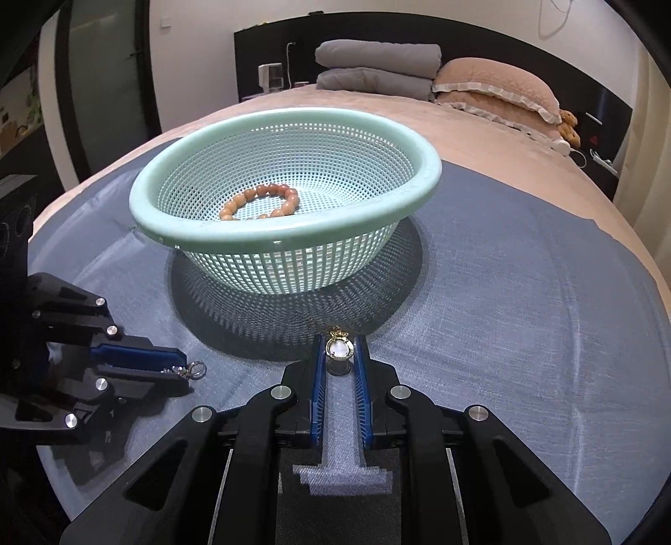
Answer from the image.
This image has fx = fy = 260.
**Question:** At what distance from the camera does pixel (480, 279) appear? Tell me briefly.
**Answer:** Looks like 7in.

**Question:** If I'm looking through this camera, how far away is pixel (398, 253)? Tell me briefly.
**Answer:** Around 8in.

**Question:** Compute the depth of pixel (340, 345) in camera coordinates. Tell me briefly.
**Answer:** Its depth is about 5in.

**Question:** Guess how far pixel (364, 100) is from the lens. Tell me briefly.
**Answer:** The camera is 30in from pixel (364, 100).

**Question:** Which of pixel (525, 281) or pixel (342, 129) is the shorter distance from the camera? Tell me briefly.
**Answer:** Pretty sure it's pixel (525, 281).

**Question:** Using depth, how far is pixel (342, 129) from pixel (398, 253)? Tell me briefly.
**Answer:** Somewhere around 5in.

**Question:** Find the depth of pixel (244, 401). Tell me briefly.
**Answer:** About 5in from the camera.

